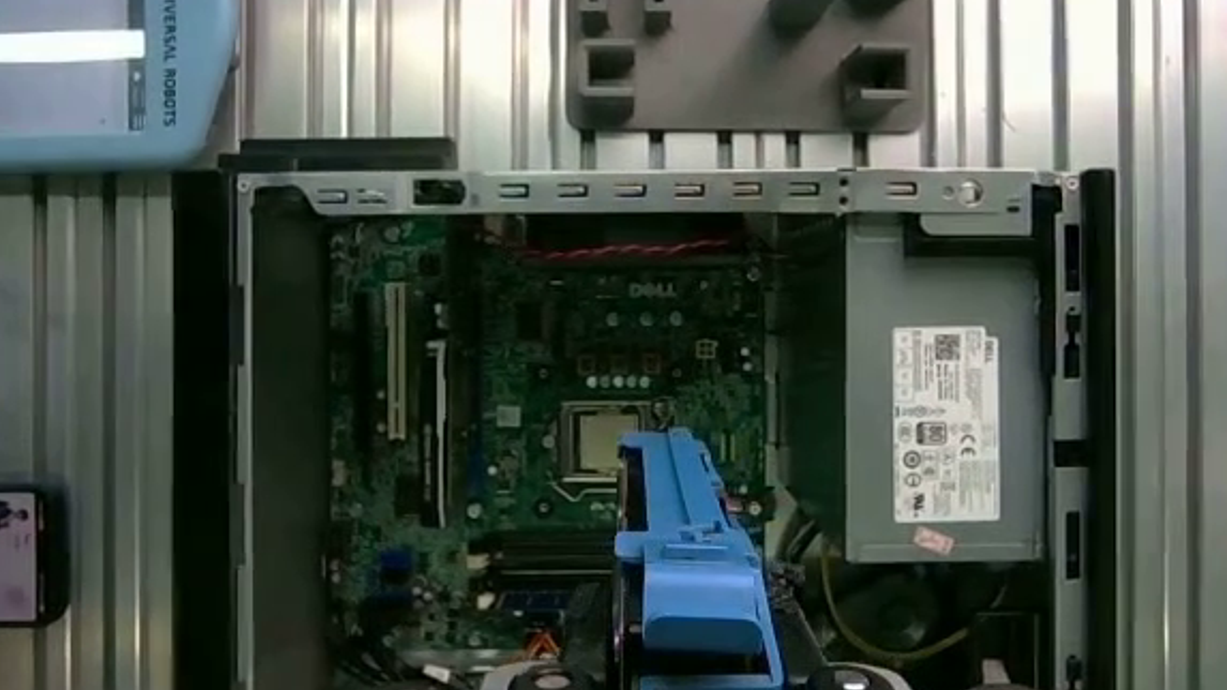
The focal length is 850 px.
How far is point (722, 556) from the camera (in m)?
0.148
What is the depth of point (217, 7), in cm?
44.5
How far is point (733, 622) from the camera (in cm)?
12.9
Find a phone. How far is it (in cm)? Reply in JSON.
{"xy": [7, 530], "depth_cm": 47.3}
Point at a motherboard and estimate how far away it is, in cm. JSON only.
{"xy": [497, 363], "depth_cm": 47.5}
